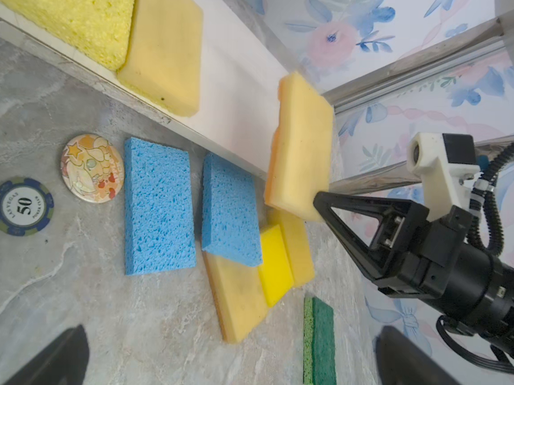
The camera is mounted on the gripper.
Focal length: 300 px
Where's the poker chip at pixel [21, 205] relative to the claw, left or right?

Relative to my fingers, the poker chip at pixel [21, 205] is on my left.

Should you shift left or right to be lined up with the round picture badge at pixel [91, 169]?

Relative to my fingers, the round picture badge at pixel [91, 169] is on my left.

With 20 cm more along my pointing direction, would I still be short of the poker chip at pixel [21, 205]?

No

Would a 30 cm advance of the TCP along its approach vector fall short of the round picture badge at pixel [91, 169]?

No

